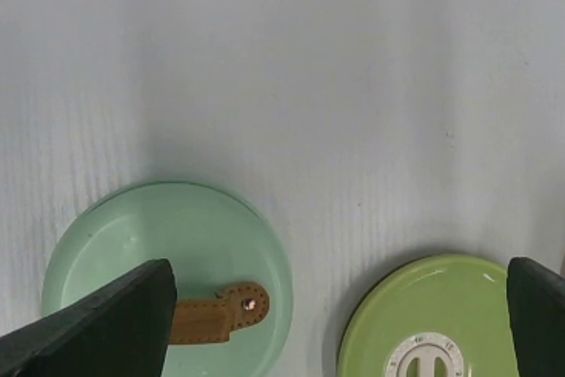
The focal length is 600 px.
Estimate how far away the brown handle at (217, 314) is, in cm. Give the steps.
True size ≈ 1.8 cm
Endpoints: (212, 299), (226, 340)
Apparent size = √((226 − 212)² + (340 − 299)²) = 43 px
Depth = focal length × true size ÷ apparent size = 600 × 1.8 ÷ 43 = 25.1 cm
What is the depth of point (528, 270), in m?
0.132
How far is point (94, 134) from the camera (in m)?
0.262
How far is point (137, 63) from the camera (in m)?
0.265
